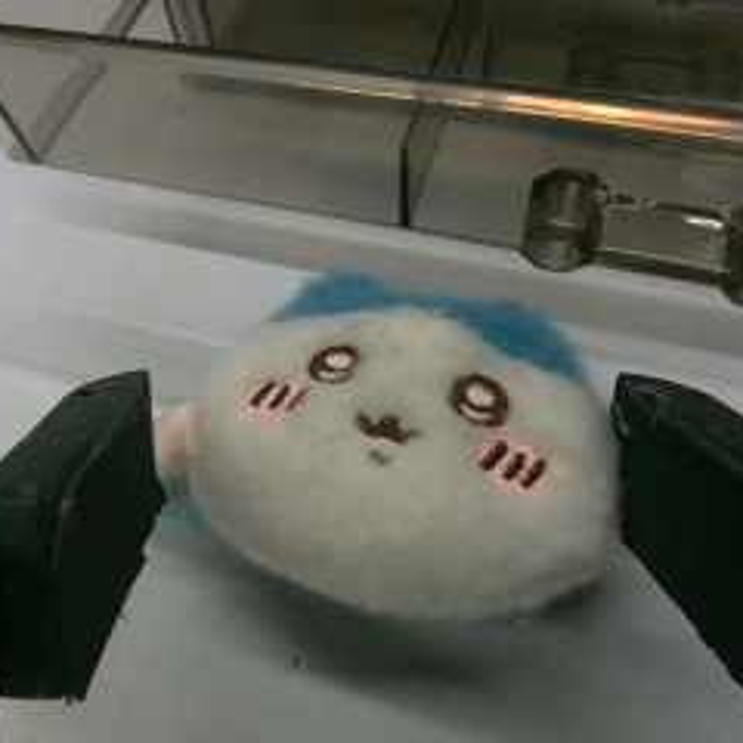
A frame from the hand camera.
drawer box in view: yes
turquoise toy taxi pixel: not in this picture
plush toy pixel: (394, 465)
